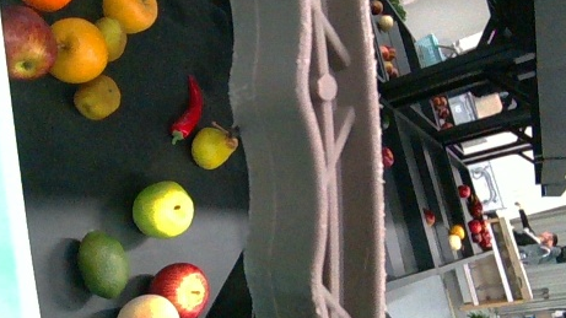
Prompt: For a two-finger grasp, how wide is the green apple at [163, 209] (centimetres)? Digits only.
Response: 7.9

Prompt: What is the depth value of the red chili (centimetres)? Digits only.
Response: 75.4

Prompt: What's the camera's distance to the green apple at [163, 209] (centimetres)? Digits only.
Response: 61.8

